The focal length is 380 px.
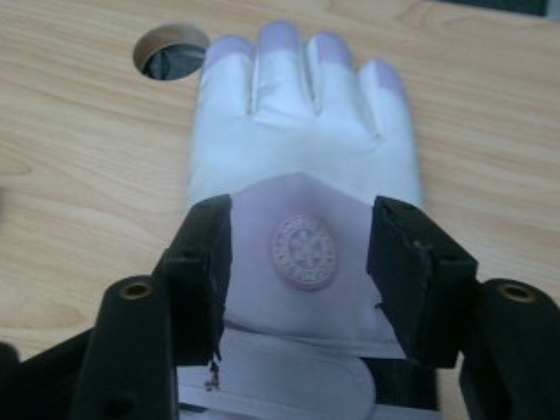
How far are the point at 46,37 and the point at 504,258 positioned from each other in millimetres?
304

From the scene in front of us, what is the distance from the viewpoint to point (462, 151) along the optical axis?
0.207 m

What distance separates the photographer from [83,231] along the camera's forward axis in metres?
0.189

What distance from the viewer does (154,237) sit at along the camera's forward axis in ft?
0.616

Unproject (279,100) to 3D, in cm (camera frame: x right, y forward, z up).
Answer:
(-0.1, 17.3, 5.0)

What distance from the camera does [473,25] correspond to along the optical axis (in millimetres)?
246

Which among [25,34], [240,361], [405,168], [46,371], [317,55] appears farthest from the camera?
[25,34]

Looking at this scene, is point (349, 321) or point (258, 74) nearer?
point (349, 321)

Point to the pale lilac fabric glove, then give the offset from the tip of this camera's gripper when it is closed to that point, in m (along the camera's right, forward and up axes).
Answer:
[305, 165], offset (0.007, 0.048, 0.025)

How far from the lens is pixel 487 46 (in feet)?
0.781

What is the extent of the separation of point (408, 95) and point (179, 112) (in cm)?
13.3

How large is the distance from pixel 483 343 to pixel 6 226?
21.7cm

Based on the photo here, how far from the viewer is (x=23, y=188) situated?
0.655 feet

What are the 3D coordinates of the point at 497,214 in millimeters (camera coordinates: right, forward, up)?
(107, 192, -2)

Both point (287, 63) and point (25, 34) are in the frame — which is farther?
point (25, 34)

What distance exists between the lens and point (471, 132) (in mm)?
212

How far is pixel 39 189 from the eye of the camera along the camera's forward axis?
7.83 inches

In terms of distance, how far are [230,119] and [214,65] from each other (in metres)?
0.043
